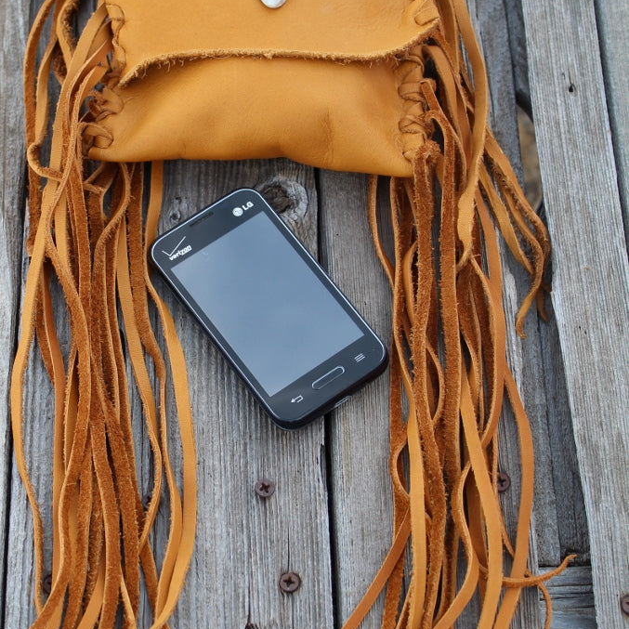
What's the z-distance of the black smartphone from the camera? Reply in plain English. The depth is 67.2 cm.
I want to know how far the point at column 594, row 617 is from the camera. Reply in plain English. Around 65.5 cm.
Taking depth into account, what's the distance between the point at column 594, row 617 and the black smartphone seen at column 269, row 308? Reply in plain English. Straight line: 21.2 cm.
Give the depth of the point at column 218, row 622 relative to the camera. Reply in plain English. The point at column 218, row 622 sits about 64.0 cm away.
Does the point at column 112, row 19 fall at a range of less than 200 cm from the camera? yes
